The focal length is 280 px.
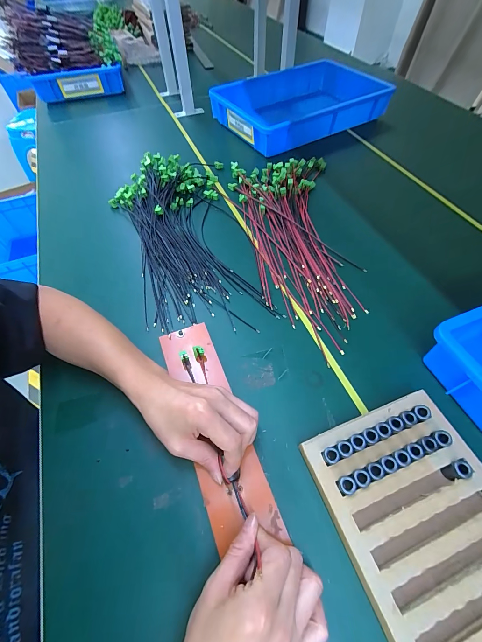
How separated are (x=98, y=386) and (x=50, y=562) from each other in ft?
0.63

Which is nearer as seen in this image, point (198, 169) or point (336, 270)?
point (336, 270)

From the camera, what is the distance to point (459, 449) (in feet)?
1.05

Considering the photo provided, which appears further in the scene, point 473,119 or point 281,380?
point 473,119

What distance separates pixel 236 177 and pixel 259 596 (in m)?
0.71

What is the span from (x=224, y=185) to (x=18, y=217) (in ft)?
3.03

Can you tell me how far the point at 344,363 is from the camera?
41.4 centimetres

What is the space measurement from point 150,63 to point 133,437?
1.30 metres

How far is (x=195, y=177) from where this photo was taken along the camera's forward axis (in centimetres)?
64.3

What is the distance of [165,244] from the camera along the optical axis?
54.1 cm

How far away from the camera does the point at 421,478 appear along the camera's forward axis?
307mm

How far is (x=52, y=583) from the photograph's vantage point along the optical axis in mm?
296

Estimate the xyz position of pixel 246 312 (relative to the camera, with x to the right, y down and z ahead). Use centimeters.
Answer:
(0.9, -1.4, 46.4)

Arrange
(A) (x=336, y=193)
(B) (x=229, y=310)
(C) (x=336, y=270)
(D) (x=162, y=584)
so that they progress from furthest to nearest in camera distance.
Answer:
(A) (x=336, y=193) → (C) (x=336, y=270) → (B) (x=229, y=310) → (D) (x=162, y=584)

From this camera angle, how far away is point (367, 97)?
744 millimetres

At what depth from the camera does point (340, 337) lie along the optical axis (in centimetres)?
43.2

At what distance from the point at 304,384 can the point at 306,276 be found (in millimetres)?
199

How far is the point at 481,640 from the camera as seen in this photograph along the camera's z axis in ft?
0.78

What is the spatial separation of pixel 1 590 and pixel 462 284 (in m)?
0.73

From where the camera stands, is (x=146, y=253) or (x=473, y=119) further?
(x=473, y=119)

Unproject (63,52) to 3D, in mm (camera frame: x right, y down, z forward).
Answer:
(-503, -764, 803)

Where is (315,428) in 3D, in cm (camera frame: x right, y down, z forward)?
(9.5, 13.7, 36.0)

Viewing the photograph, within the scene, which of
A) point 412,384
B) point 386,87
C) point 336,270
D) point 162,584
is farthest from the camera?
point 386,87
